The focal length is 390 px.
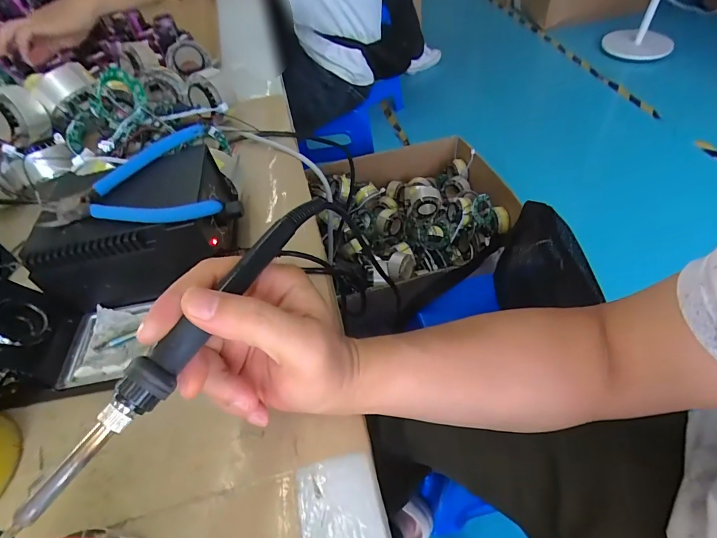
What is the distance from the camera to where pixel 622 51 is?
1984 mm

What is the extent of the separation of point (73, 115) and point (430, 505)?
92.5cm

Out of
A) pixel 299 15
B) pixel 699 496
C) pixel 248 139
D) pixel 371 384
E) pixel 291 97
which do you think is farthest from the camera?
pixel 291 97

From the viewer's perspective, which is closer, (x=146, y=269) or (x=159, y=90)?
(x=146, y=269)

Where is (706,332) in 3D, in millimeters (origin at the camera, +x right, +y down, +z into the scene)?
(220, 40, 247)

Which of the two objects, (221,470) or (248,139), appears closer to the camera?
(221,470)

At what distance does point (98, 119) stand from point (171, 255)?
267 mm

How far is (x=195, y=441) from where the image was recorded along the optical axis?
26.7 cm

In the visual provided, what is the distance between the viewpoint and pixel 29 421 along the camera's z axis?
0.29m

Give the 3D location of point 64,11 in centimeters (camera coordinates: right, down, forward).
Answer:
(-41.1, -36.0, 54.5)

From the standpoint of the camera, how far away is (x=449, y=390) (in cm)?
27.4

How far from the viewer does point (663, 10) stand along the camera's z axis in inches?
75.02

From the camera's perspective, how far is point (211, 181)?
356mm

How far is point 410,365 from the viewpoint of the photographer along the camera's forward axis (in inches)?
10.32

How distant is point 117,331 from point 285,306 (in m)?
0.19

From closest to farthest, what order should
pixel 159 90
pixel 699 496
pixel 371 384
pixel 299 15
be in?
pixel 371 384 → pixel 699 496 → pixel 159 90 → pixel 299 15

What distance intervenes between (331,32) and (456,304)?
0.71m

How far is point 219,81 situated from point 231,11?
1.107 feet

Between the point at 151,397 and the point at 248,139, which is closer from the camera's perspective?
the point at 151,397

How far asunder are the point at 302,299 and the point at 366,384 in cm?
7.2

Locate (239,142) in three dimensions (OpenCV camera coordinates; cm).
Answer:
(-15.5, -16.5, 50.8)

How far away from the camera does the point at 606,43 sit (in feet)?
6.48

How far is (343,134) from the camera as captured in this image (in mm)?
1228
